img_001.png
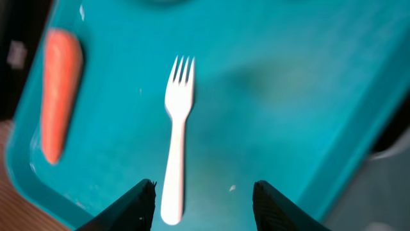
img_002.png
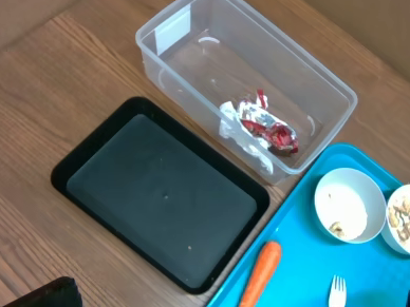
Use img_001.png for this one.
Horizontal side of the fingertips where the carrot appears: left
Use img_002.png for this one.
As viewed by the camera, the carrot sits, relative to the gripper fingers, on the right.
